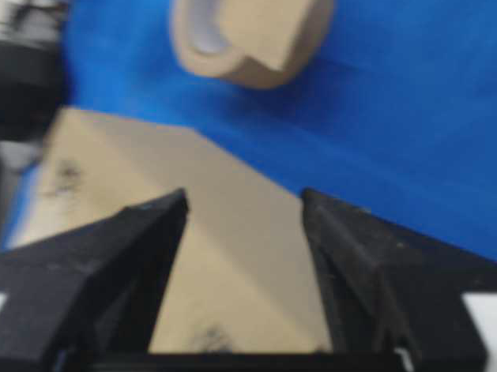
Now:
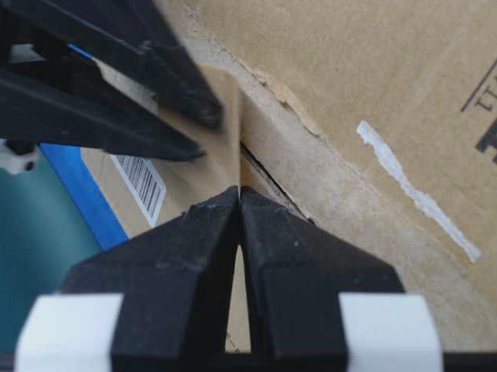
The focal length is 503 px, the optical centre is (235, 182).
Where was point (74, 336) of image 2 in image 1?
out of view
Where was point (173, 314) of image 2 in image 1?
on the gripper
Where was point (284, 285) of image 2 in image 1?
on the gripper
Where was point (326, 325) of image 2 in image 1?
on the gripper
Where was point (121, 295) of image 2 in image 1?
on the gripper
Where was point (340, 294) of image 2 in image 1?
on the gripper
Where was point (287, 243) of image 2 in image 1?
on the gripper
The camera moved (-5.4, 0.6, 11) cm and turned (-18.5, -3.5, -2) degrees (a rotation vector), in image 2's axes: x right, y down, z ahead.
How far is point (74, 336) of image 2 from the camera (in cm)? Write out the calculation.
Same point in image 1: out of view, so can't triangulate
Estimated depth: about 6.2 cm
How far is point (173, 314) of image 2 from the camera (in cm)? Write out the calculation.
Same point in image 1: it moves with the camera, so can't triangulate
Estimated depth: about 6.5 cm
